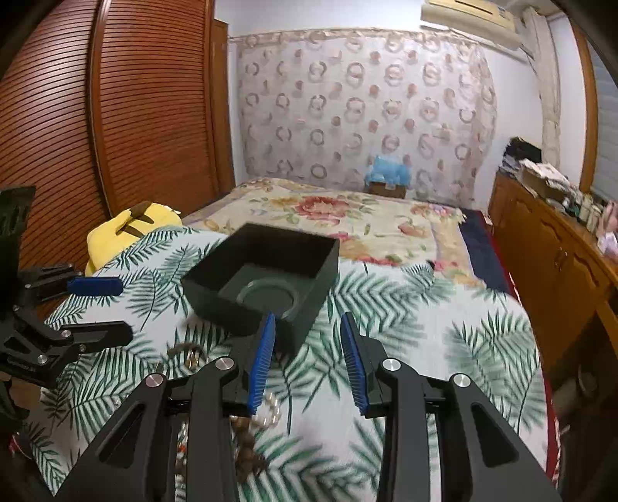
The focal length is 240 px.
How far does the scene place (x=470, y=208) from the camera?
172.9 centimetres

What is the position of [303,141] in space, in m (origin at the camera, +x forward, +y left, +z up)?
(1.953, 0.040, 1.064)

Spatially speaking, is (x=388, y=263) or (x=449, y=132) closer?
(x=388, y=263)

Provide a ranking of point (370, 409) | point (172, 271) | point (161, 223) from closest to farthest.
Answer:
point (370, 409) < point (172, 271) < point (161, 223)

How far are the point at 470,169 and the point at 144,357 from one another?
2.241 m

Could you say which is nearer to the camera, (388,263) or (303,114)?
(388,263)

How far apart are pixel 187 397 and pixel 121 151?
104.3 centimetres

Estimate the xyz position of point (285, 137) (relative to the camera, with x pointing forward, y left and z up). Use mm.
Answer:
(1975, 203, 1126)

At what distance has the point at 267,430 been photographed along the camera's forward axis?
0.149m

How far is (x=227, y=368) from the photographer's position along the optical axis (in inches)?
2.93

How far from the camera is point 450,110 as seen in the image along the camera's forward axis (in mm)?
1378

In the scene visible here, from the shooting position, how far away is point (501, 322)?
21.4 centimetres

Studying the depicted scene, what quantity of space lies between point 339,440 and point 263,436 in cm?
5.8

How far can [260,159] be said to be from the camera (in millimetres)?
2166

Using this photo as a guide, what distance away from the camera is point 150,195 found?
34.80 inches

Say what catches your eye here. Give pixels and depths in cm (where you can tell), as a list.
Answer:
- floral bed (340,217): 111.3 cm
- slatted wardrobe (96,115)

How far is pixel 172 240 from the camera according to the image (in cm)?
39.3

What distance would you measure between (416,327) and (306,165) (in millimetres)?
2071
